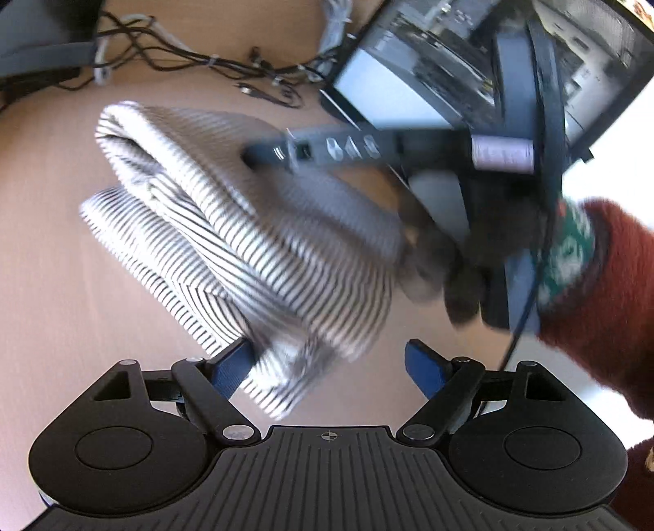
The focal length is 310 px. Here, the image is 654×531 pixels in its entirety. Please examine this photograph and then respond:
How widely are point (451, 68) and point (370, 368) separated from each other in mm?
408

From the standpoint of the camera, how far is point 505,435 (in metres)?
0.054

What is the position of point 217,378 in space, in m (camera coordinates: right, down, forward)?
(-0.039, 0.038, 0.095)

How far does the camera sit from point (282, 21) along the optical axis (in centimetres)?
35.6

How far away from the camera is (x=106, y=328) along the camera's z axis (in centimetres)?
13.6

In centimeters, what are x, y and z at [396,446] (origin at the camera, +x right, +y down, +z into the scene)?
(1.4, 3.9, 5.7)

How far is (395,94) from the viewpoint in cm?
37.6

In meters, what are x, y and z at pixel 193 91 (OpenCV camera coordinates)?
(-0.170, -0.220, 0.306)

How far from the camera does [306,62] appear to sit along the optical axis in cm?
42.5

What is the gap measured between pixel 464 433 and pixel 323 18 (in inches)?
21.95

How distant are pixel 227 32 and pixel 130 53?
147 mm

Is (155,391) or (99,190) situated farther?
(99,190)

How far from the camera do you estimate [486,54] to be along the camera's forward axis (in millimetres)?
280

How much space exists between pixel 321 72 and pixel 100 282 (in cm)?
48.2

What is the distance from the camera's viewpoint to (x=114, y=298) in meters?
0.148

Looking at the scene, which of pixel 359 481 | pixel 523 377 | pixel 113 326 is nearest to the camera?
pixel 359 481

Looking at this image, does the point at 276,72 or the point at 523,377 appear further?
the point at 276,72

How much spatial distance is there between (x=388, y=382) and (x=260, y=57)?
47.7 cm

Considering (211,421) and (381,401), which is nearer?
(211,421)

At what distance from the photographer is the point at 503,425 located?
0.057m

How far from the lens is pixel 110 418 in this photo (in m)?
0.054

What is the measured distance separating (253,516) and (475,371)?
76mm

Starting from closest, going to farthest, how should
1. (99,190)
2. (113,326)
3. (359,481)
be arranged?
(359,481), (113,326), (99,190)
